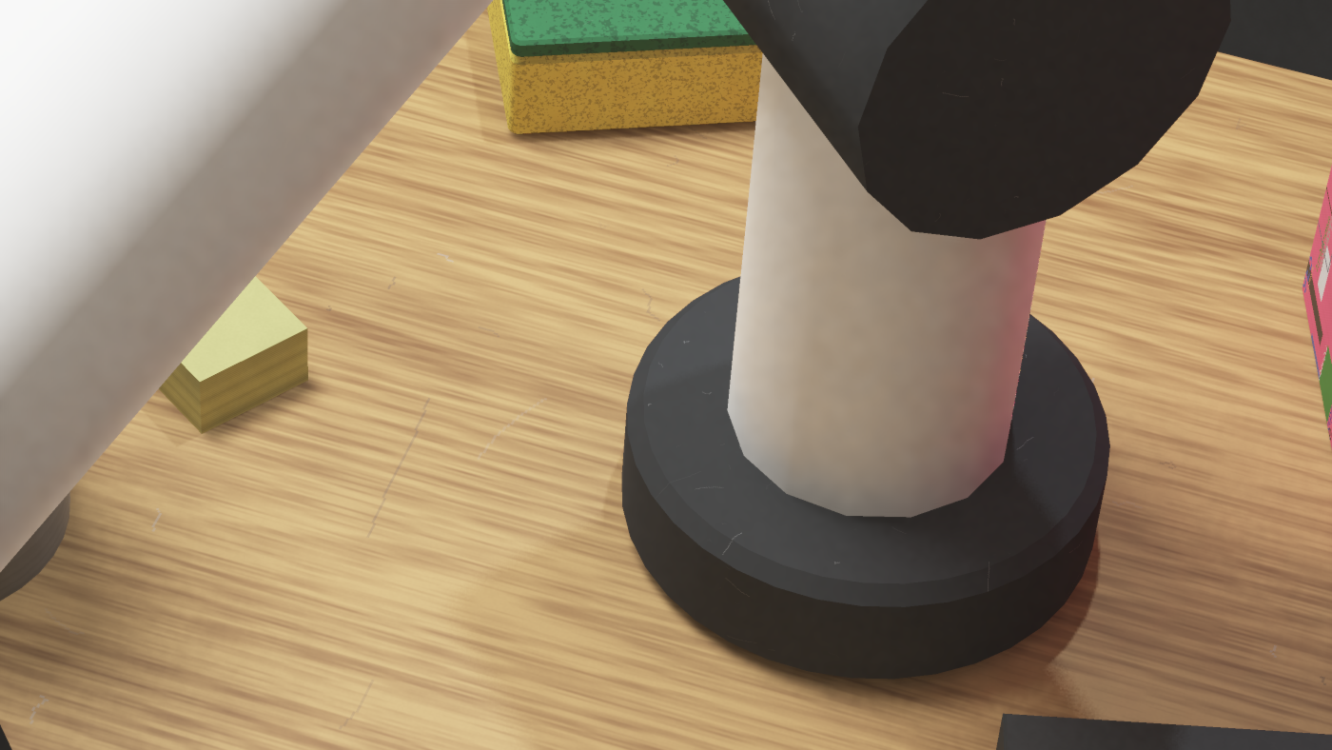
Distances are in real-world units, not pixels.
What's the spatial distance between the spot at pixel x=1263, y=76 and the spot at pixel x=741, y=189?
Approximately 0.165 m.
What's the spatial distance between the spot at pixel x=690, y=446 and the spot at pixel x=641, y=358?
Approximately 0.037 m.
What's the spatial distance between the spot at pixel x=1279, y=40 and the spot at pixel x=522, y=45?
Approximately 0.576 m.
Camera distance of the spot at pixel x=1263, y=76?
Approximately 1.149 m.
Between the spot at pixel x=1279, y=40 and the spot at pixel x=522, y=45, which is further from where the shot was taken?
The spot at pixel x=1279, y=40.
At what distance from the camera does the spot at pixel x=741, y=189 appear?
Approximately 1.101 m.
